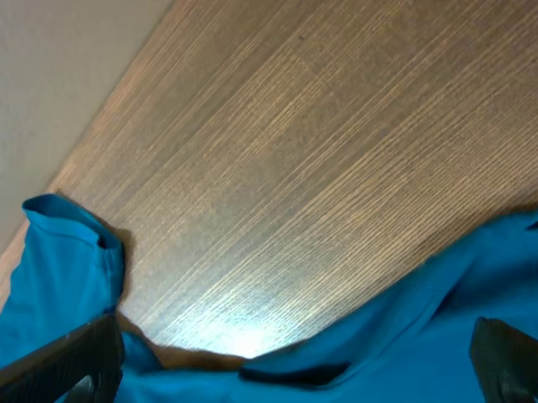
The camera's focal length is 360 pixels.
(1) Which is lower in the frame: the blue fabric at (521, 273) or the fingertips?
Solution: the fingertips
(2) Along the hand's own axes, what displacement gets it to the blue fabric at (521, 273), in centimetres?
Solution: right: 12.7 cm / down: 5.6 cm / forward: 10.4 cm
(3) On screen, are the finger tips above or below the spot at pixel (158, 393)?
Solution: above
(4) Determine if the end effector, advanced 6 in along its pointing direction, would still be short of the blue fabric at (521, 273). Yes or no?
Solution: no
